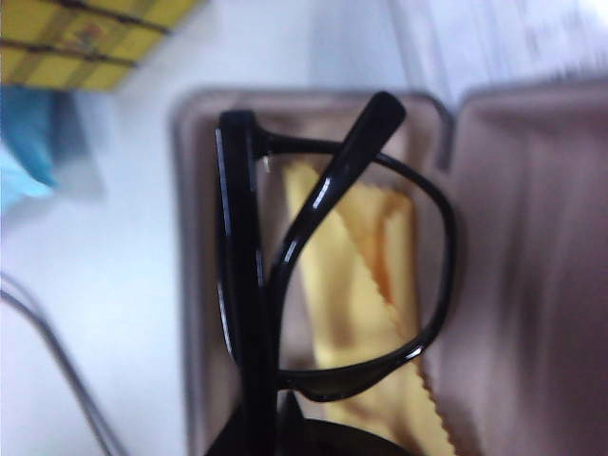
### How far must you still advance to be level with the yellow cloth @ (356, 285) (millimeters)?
roughly 22 mm

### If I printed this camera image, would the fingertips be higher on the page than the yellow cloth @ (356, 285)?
no

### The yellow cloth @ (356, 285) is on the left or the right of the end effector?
right

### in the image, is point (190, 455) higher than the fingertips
no

